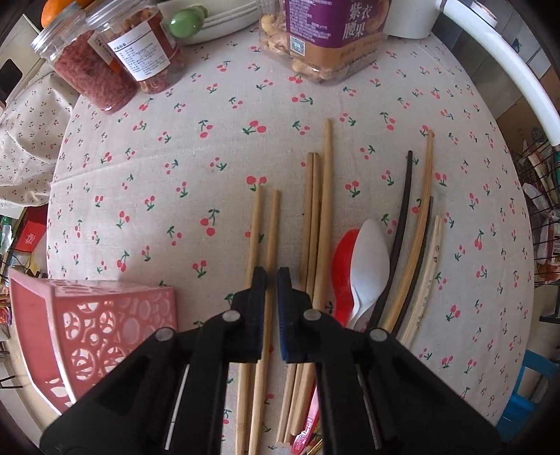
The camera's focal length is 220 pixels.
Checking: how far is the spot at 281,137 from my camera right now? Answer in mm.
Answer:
149 mm
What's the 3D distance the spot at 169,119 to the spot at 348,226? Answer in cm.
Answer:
17 cm
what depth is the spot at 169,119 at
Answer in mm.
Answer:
161 mm
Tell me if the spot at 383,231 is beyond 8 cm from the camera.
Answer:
yes
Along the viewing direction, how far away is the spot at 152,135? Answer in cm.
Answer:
16 cm
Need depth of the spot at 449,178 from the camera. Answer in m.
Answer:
0.13 m
